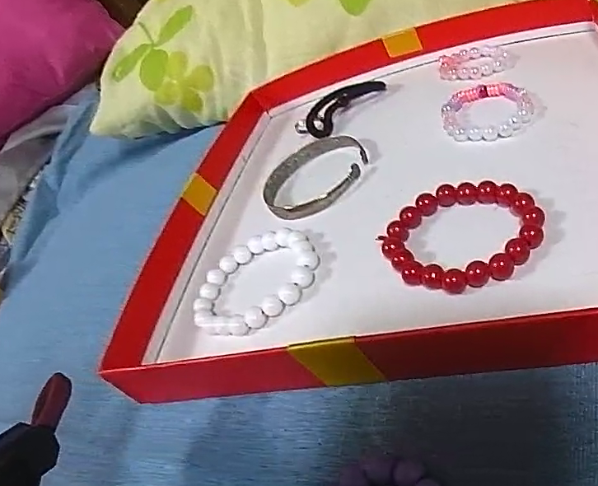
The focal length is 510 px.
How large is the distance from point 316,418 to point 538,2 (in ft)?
0.99

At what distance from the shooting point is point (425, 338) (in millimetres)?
148

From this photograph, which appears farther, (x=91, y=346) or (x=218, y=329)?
(x=91, y=346)

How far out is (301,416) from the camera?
18.3 cm

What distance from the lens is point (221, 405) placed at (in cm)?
21.0

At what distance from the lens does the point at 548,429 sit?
0.428 feet

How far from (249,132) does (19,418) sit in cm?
27.3

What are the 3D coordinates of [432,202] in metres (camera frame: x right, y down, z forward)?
(0.057, -0.019, 0.217)

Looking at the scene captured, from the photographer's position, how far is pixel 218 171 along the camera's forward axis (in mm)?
347

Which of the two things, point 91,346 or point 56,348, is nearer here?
point 91,346

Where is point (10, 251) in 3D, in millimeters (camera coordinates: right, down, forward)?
(-408, -16, 639)

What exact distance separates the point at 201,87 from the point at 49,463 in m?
0.35

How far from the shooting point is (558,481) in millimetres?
117

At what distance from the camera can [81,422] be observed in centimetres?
26.5

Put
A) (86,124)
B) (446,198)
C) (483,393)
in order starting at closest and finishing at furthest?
(483,393) < (446,198) < (86,124)

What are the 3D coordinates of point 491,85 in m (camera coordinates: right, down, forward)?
(0.103, -0.096, 0.265)

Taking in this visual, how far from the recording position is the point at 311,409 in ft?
0.60

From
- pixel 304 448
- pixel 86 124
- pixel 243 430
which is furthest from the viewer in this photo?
pixel 86 124

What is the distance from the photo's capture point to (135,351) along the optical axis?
248 mm

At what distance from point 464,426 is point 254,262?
0.490 feet

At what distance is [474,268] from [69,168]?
61.6cm

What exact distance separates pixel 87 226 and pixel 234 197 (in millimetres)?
247
